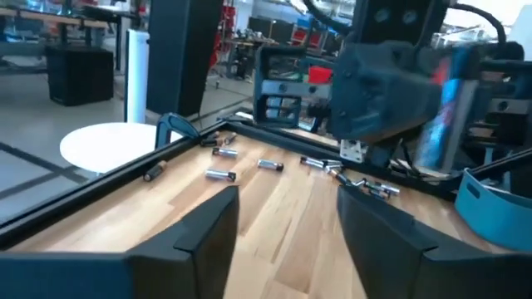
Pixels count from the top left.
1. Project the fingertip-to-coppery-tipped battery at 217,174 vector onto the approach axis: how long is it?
Counting only the direction the gripper points, the coppery-tipped battery at 217,174 is ahead of the jaw tips by 30.6 cm.
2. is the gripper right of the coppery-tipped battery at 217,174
Yes.
